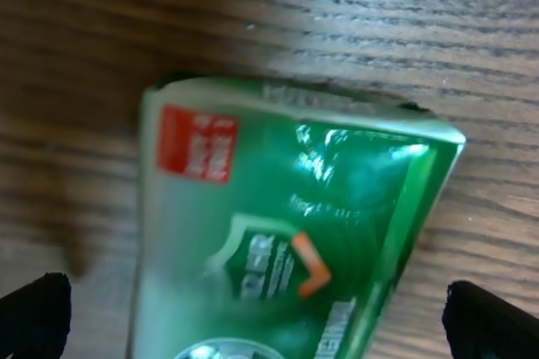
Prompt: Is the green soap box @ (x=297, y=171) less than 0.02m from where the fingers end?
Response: No

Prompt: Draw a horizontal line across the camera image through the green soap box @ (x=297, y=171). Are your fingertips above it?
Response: No

